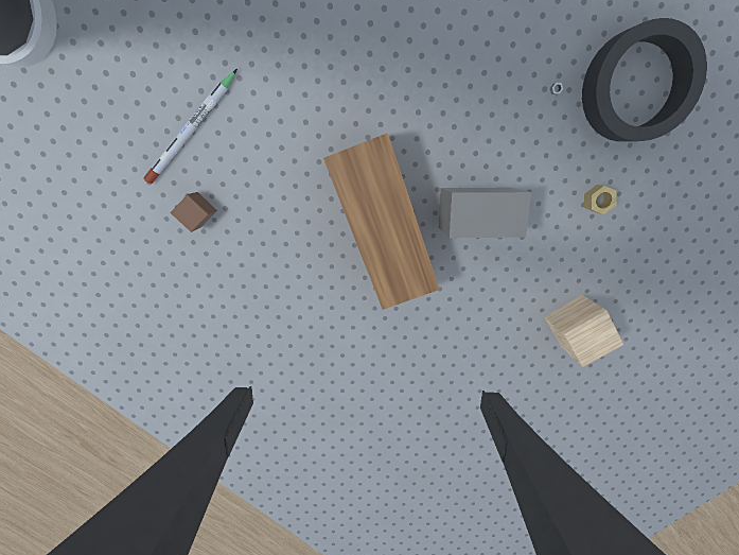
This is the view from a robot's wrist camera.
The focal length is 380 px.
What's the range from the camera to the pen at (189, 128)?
14.4 inches

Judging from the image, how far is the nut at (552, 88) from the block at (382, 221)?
8.2 inches

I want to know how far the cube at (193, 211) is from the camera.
14.6 inches

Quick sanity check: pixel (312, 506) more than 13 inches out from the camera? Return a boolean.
True

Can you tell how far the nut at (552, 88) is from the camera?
14.4 inches

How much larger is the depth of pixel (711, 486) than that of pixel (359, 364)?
3.0 inches

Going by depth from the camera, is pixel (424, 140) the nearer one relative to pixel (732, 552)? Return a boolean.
True

